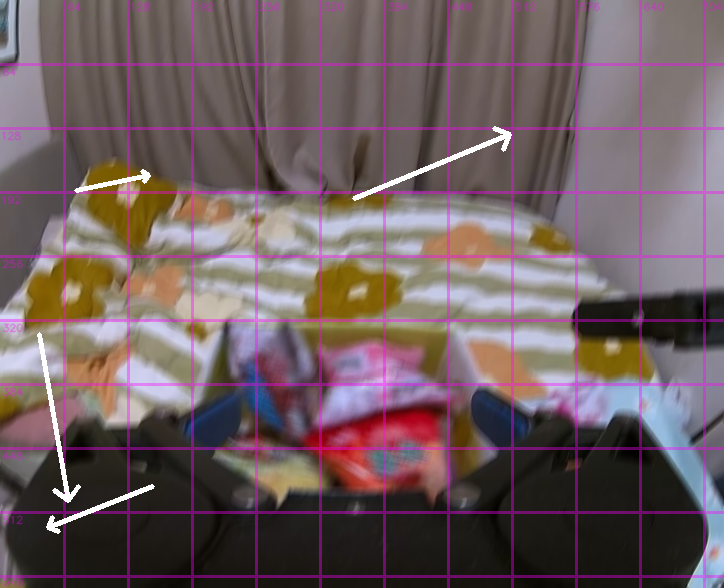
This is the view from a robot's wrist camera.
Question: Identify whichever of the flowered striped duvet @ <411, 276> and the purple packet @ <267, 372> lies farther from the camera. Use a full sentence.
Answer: Between the flowered striped duvet @ <411, 276> and the purple packet @ <267, 372>, the object deeper in the scene is the flowered striped duvet.

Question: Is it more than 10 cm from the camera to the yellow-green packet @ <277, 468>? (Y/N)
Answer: Y

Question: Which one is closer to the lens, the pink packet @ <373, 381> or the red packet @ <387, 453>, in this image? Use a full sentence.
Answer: When the pink packet @ <373, 381> and the red packet @ <387, 453> are compared by distance to the camera, the closer is the red packet.

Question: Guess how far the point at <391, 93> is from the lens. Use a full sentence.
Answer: From the lens, the point at <391, 93> is about 112.5 cm away.

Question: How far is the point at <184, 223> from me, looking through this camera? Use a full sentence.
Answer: Relative to the camera, the point at <184, 223> sits at a depth of 95.6 cm.

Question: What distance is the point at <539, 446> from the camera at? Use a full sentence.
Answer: The point at <539, 446> appears at a camera distance of 7.5 cm.

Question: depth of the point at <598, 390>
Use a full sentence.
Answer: Measured from the camera, the point at <598, 390> is 39.0 cm away.

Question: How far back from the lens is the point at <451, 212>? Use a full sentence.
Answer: The photo places the point at <451, 212> at a depth of 115.4 cm.

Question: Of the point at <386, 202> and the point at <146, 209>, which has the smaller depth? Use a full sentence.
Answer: Of the point at <386, 202> and the point at <146, 209>, nearest the camera position is the point at <146, 209>.

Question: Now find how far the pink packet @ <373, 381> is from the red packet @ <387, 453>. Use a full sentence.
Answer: The Euclidean distance from the red packet @ <387, 453> to the pink packet @ <373, 381> measures 6.6 cm.

